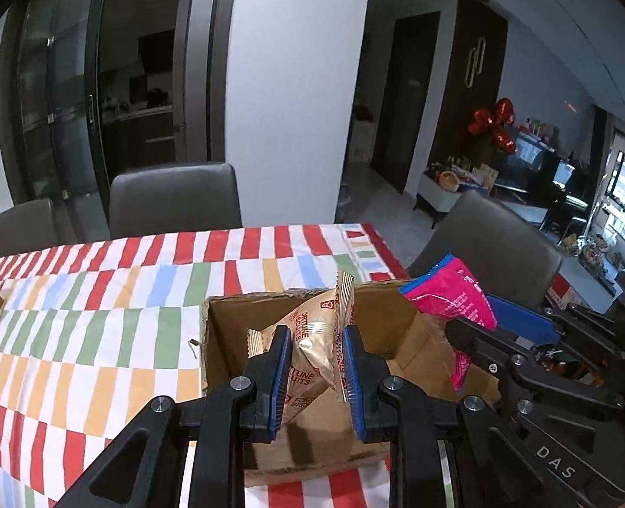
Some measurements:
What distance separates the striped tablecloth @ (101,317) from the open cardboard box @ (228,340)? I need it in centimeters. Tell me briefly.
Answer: About 29 centimetres apart.
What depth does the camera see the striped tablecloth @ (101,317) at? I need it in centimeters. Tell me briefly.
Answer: Depth: 34 centimetres.
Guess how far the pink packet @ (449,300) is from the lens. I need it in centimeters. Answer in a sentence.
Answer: That's 13 centimetres.
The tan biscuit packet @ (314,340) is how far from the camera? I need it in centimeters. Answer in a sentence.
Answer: I'd say 11 centimetres.
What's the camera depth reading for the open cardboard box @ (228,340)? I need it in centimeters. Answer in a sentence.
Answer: The camera is 25 centimetres from the open cardboard box @ (228,340).
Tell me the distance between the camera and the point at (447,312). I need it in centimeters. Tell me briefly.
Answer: 13 centimetres from the camera.
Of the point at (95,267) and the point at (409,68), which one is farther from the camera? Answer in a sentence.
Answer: The point at (409,68) sits farther back.
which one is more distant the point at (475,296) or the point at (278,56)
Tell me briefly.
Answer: Farther: the point at (278,56)
